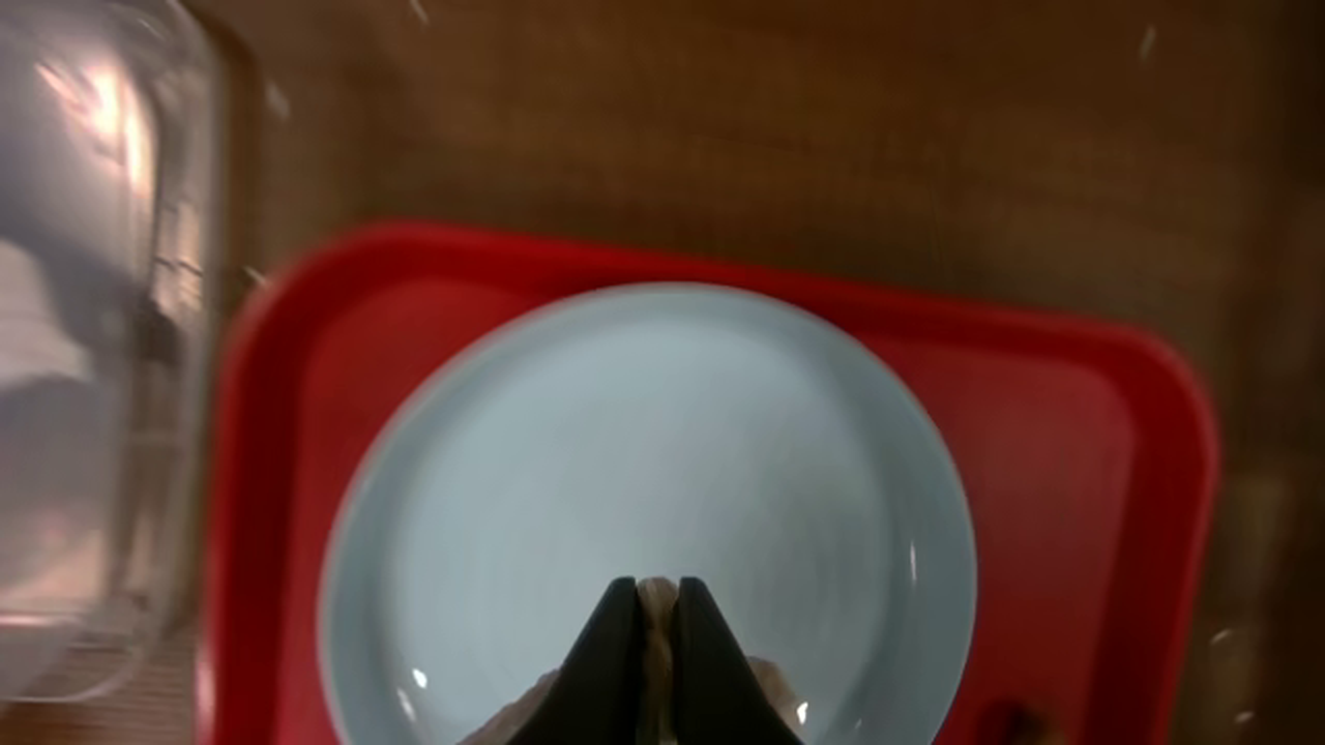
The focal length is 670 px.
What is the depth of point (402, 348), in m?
0.191
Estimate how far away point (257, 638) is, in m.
0.188
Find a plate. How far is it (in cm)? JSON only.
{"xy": [669, 433], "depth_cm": 20.2}
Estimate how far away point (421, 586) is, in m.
0.194
